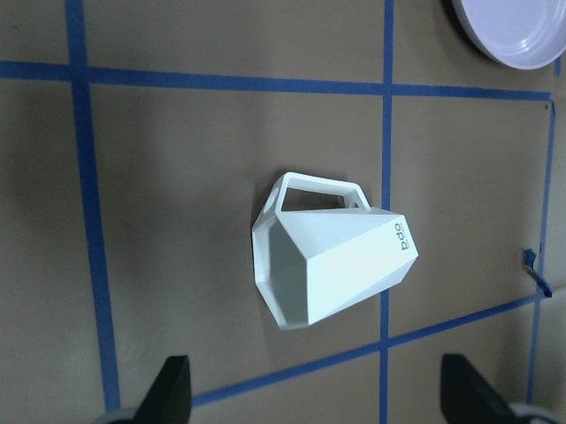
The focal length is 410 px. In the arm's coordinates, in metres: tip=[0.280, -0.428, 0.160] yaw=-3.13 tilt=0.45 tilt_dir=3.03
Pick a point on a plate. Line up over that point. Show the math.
Plate: pixel (522, 33)
Spot straight below the gripper: (207, 260)
Gap right in the picture ≈ 0.331 m
Gap up in the picture ≈ 0.197 m
Picture right, in the arm's axes = (cos(yaw), sin(yaw)) = (cos(-3.13), sin(-3.13)) = (-1.000, -0.012)
Picture up, in the arm's axes = (-sin(yaw), cos(yaw)) = (0.012, -1.000)
Move = gap right · picture right + gap up · picture up = 0.331 · (-1.000, -0.012) + 0.197 · (0.012, -1.000) = (-0.329, -0.201) m
Goal = tip + move = (0.280, -0.428) + (-0.329, -0.201) = (-0.049, -0.629) m
Length of the move = √((-0.329)² + (-0.201)²) = 0.386 m
Lined up before moving (within 0.02 m)? 0.386 ≥ 0.02, so no
